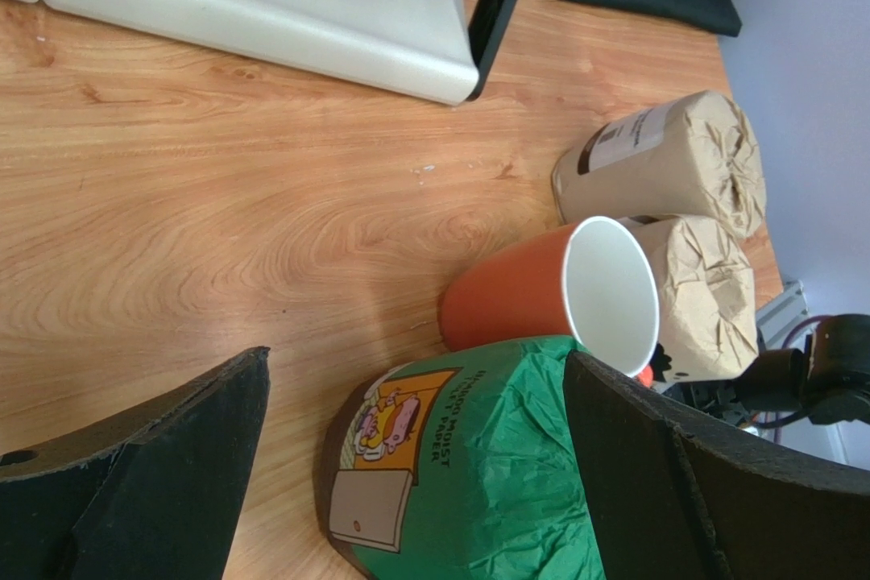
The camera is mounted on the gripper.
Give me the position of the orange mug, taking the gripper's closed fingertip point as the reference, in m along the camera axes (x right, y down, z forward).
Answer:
(0.066, -0.028, 0.091)
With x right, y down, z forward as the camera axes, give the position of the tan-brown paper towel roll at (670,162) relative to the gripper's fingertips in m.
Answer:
(0.166, -0.105, 0.190)
